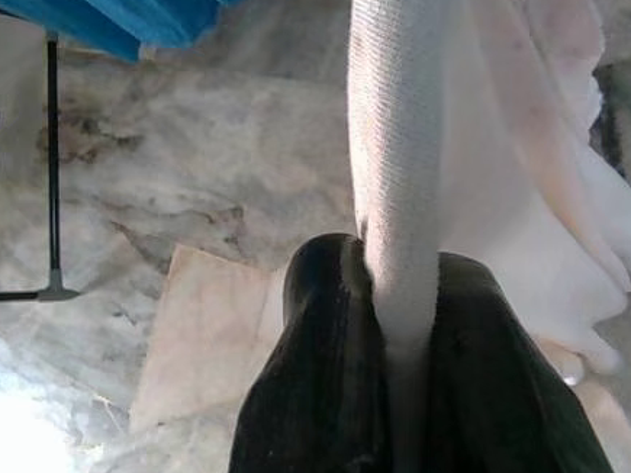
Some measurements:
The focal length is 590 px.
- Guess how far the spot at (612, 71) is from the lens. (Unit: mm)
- 725mm
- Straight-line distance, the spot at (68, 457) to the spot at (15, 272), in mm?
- 399mm
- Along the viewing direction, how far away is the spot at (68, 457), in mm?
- 1095mm
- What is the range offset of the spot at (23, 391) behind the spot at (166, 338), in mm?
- 156mm
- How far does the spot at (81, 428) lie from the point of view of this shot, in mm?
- 1087mm
